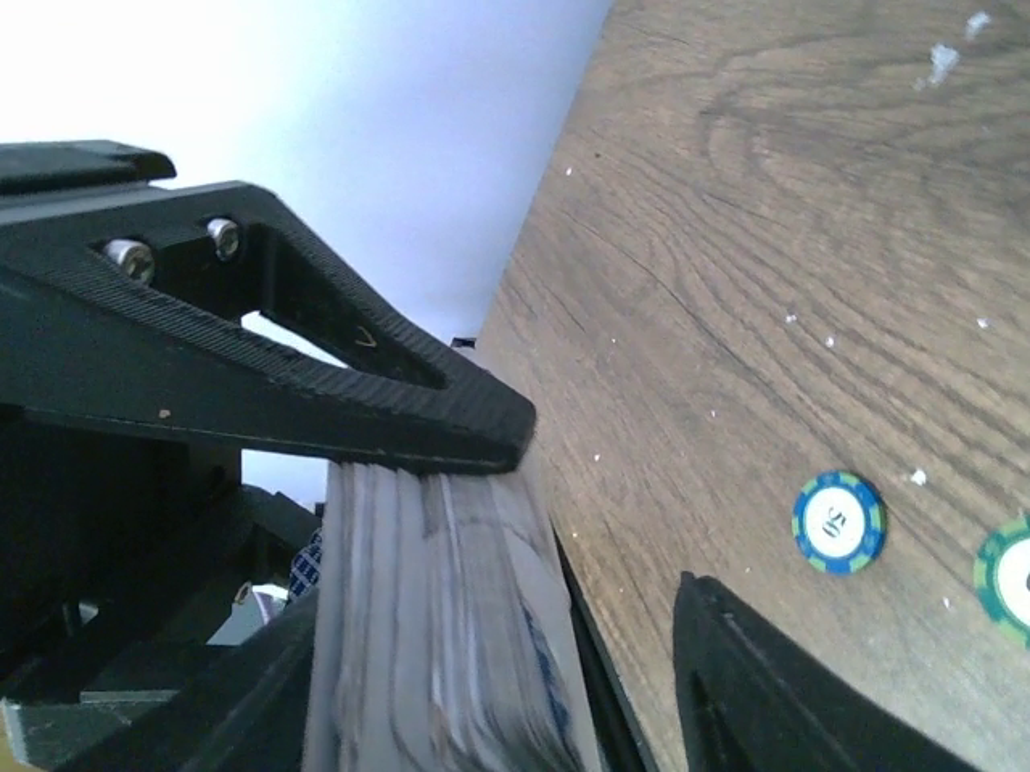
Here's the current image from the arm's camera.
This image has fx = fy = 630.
Measure the width of the blue chip near x=839, y=526 from the image.
=> approximately 1.5 inches
